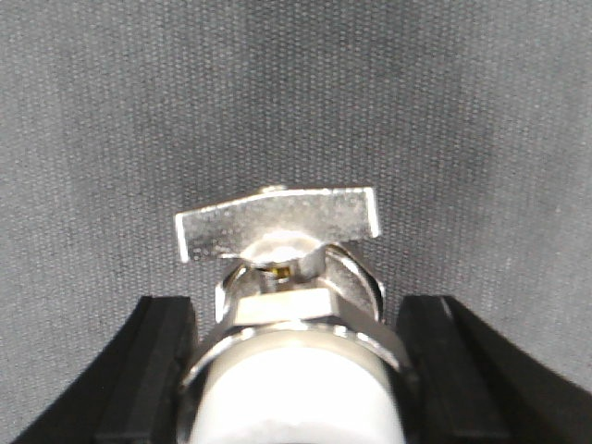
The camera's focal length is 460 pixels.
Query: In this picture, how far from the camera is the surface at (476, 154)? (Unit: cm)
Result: about 15 centimeters
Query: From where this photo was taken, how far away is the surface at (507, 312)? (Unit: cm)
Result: about 16 centimeters
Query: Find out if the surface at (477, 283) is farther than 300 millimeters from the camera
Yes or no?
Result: no
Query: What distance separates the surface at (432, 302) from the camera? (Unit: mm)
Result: about 103 millimeters
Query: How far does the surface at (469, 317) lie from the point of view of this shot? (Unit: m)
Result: about 0.09 meters
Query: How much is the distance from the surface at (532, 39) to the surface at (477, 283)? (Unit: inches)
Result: about 3 inches
